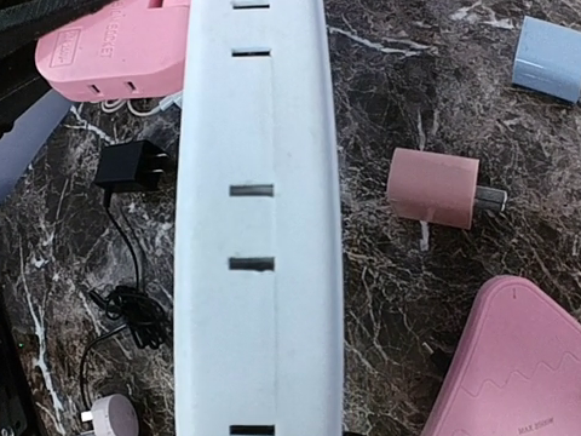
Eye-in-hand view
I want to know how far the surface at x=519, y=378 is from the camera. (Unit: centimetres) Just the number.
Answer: 14.2
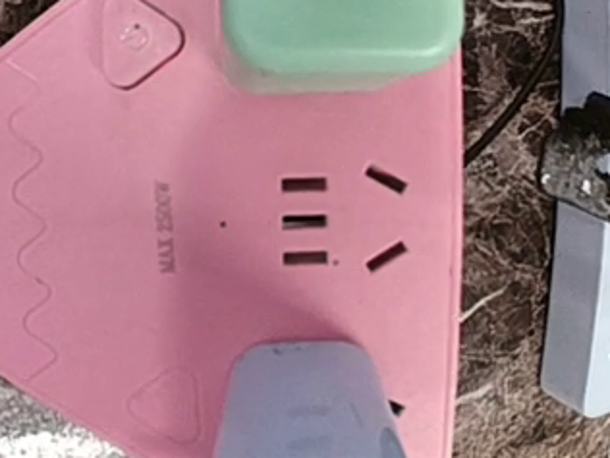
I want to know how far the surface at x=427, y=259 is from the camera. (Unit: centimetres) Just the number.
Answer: 11.5
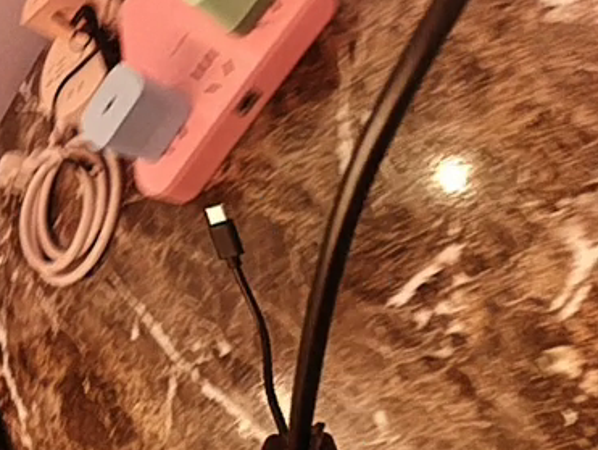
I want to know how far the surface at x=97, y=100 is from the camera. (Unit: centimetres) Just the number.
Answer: 26.1
